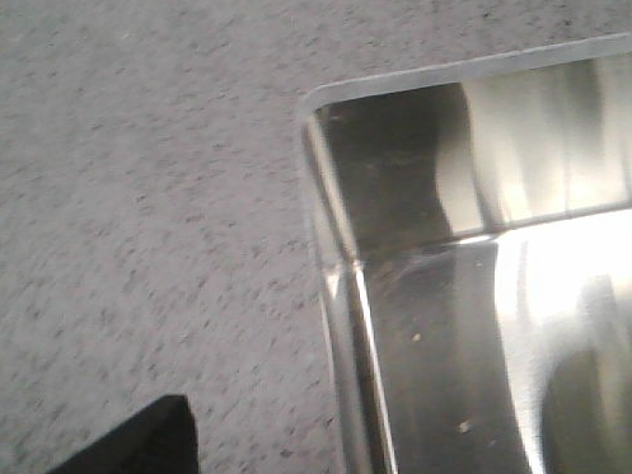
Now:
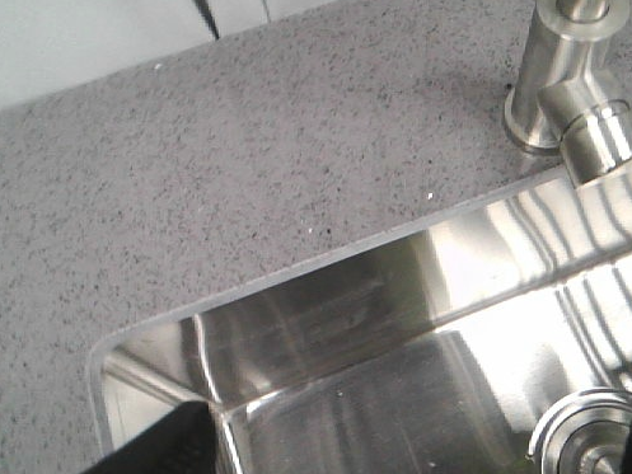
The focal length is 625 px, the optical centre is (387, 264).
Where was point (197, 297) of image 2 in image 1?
[419, 65]
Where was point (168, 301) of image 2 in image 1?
[388, 64]
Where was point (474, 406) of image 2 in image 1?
[621, 302]
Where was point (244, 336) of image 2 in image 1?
[433, 144]
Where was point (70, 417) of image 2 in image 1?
[276, 154]
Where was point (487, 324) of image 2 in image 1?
out of view
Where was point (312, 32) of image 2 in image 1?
out of view
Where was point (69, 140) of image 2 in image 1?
out of view
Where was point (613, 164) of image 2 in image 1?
out of view
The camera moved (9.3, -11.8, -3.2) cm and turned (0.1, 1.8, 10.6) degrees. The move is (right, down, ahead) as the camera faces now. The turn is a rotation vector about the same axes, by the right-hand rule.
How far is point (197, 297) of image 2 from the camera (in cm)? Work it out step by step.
In image 1: (419, 65)
Lens distortion: small
Corrected for the turn = (419, 65) rotated by (-0.1, -1.8, -10.6) degrees = (362, 66)
Disparity in y = 66 − 297 = -231 px
Pixels from centre = 66 − 264 = -198 px
Depth = (focal length × move down − pixels from centre × move ahead) ÷ disparity = (625 × (-11.8) − (-198) × (-3.2)) ÷ (-231) = (-7375 − 633.6) ÷ (-231) = -8008.6 ÷ (-231) = 34.7 cm
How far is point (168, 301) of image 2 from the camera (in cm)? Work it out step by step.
In image 1: (388, 64)
Lens distortion: small
Corrected for the turn = (388, 64) rotated by (-0.1, -1.8, -10.6) degrees = (332, 70)
Disparity in y = 70 − 301 = -231 px
Pixels from centre = 70 − 264 = -194 px
Depth = (focal length × move down − pixels from centre × move ahead) ÷ disparity = (625 × (-11.8) − (-194) × (-3.2)) ÷ (-231) = (-7375 − 620.8) ÷ (-231) = -7995.8 ÷ (-231) = 34.6 cm
